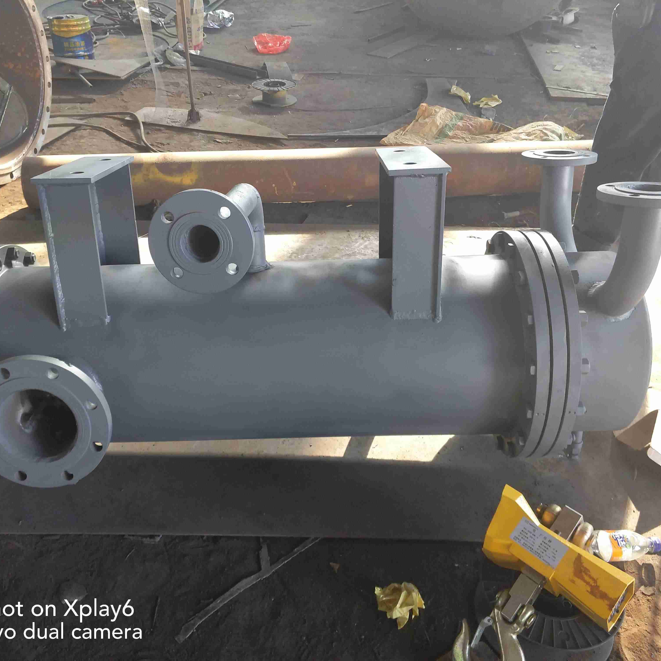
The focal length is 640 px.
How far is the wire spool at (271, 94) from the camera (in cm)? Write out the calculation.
Endpoints: (252, 99), (296, 99)
Physical size ≈ 26.5 cm
Size in the image = 296 − 252 = 44 px
Distance = focal length × physical size ÷ size in the image = 640 × 26.5 ÷ 44 = 385.5 cm
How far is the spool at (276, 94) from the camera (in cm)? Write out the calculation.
Endpoints: (253, 99), (296, 99)
Physical size ≈ 26.4 cm
Size in the image = 296 − 253 = 43 px
Distance = focal length × physical size ÷ size in the image = 640 × 26.4 ÷ 43 = 392.9 cm
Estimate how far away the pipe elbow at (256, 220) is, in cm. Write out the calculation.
Endpoints: (238, 184), (264, 270)
Physical size ≈ 17.4 cm
Size in the image = √((264 − 238)² + (270 − 184)²) = 90 px
Distance = focal length × physical size ÷ size in the image = 640 × 17.4 ÷ 90 = 123.7 cm
